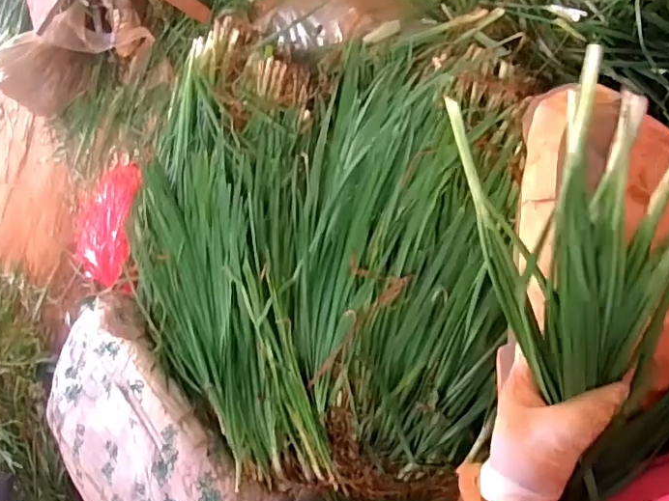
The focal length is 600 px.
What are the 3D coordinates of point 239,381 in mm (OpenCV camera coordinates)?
(-136, 180, 811)

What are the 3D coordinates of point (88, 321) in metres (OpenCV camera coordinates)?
(-0.442, 0.119, 0.988)

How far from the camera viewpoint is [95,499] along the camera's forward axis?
0.936 meters

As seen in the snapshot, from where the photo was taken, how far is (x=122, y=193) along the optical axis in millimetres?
1280

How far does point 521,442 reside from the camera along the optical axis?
1.058 ft

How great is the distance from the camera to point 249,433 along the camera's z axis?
2.670ft

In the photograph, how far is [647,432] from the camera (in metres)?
0.350

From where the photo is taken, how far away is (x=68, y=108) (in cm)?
155.1

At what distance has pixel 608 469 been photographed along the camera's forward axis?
0.346 meters

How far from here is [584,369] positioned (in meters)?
0.327

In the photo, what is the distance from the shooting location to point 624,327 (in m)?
0.318
